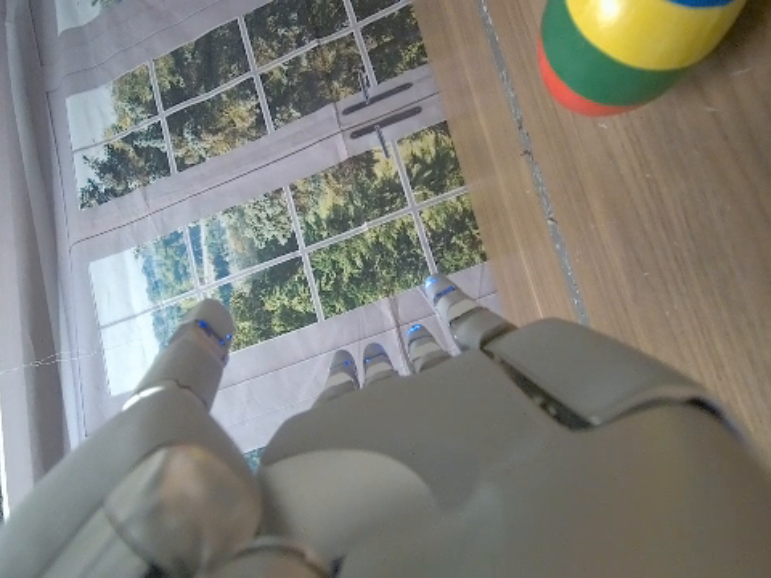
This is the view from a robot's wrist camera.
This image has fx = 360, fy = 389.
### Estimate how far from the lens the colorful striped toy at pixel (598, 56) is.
12.2 centimeters

